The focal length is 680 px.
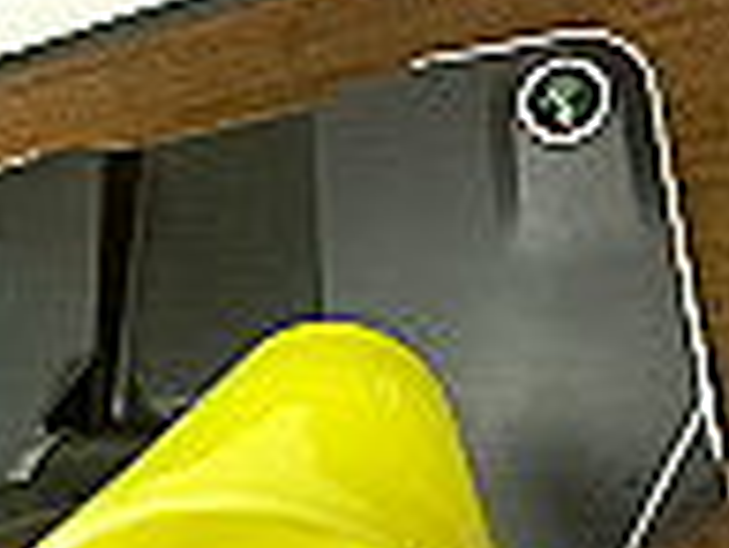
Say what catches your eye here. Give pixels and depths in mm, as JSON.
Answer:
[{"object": "yellow bowl", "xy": [289, 506], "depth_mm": 81}]

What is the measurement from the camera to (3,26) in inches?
33.44

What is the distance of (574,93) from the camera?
42.6 cm

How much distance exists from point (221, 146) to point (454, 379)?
30.0 centimetres

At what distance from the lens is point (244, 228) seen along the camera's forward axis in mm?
549

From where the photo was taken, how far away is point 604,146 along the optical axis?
0.42 m

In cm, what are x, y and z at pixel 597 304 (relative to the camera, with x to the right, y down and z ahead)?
(14.0, 1.8, 40.9)

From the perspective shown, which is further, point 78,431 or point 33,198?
point 33,198

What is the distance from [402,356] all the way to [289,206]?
1.277 feet

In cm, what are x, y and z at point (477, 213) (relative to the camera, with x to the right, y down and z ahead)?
(7.4, -3.9, 44.5)

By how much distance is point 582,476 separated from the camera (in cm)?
38.8

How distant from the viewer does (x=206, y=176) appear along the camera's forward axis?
1.909 ft

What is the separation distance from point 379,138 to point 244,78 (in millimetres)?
221

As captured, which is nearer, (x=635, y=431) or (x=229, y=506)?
(x=229, y=506)

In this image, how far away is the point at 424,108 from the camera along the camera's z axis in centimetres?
47.3

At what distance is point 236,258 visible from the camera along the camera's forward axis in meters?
0.54

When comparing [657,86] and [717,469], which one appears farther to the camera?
[657,86]

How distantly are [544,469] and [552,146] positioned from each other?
0.20m
